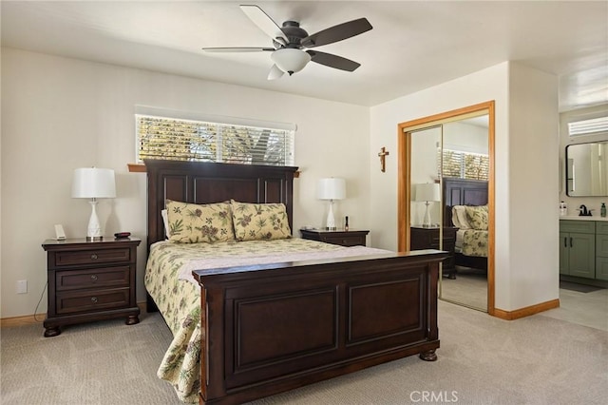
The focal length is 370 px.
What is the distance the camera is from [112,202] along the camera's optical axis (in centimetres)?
377

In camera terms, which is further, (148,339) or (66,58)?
(66,58)

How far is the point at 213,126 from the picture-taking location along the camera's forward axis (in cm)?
430

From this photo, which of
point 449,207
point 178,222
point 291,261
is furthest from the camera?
point 449,207

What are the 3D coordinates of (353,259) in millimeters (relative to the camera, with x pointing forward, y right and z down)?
(2289, 310, 352)

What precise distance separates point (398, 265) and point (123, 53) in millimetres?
3132

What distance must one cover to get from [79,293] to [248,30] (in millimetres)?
2667

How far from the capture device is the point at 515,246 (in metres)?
3.63

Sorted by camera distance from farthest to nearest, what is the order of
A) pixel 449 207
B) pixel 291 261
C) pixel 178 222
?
1. pixel 449 207
2. pixel 178 222
3. pixel 291 261

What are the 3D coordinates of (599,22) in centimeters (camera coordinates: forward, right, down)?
(281, 226, -137)

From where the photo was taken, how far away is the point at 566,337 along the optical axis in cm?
311

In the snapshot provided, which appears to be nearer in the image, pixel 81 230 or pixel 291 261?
pixel 291 261

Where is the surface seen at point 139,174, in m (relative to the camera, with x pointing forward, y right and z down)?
(3.90, -1.74, -0.30)

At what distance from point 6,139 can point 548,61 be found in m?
5.18

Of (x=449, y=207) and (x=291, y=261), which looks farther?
(x=449, y=207)

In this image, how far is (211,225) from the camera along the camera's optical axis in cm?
367

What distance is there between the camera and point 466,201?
13.5 ft

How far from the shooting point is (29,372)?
2.41 m

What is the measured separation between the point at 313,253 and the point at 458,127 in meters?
2.45

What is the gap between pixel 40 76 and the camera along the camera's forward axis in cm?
349

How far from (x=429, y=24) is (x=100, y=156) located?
130 inches

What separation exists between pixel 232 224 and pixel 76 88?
2030mm

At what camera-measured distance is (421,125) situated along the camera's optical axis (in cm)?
463
